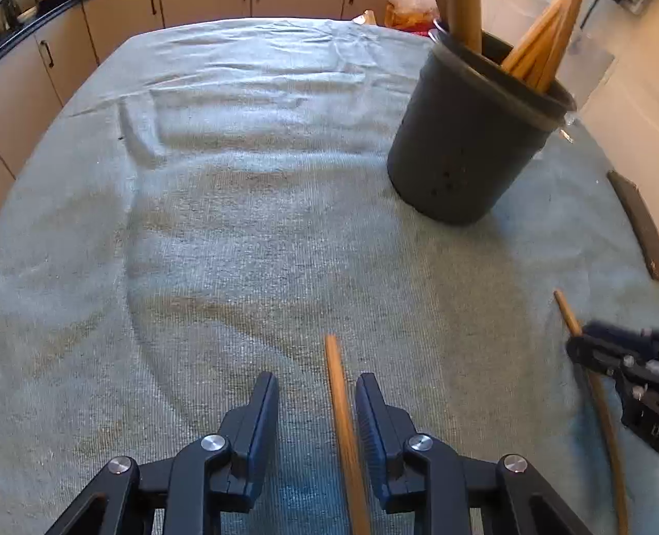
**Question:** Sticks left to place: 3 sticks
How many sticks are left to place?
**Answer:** 3 sticks

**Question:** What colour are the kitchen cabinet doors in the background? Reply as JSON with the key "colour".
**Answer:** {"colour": "beige"}

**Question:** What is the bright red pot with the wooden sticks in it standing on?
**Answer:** The pot is actually dark grey or black, not red, and it stands on a cloth-covered table.

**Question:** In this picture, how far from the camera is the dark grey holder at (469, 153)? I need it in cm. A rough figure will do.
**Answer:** 14

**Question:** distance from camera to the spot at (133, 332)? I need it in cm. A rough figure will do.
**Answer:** 12

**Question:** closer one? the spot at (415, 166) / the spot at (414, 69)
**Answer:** spot at (415, 166)

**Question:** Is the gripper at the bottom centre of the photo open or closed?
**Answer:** The gripper is open, with a gap between its two jaws.

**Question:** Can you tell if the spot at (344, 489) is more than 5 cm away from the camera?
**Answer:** yes

